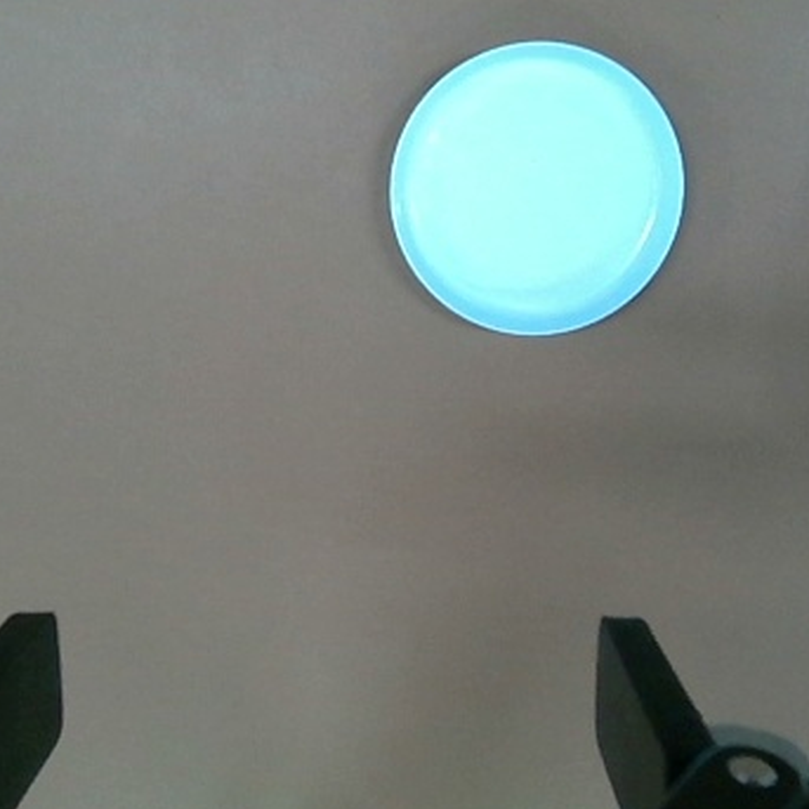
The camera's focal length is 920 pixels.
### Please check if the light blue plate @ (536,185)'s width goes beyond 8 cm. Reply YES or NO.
YES

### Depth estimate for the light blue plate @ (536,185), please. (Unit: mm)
Around 594 mm.

